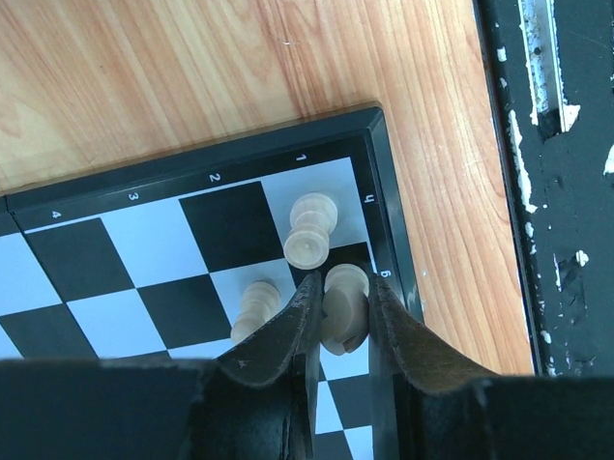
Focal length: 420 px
Distance of the point at (248, 186) from camera < 20 cm? Return a boolean.
true
please estimate depth for the point at (531, 344)
In cm, please. Leave out the unit.
18.8
The point at (576, 335) from the point at (370, 108), distance? In cm, please. Leave out the unit.
14.6
Estimate the distance from the camera to the point at (133, 292). In cm, please. Leave out the unit.
17.6
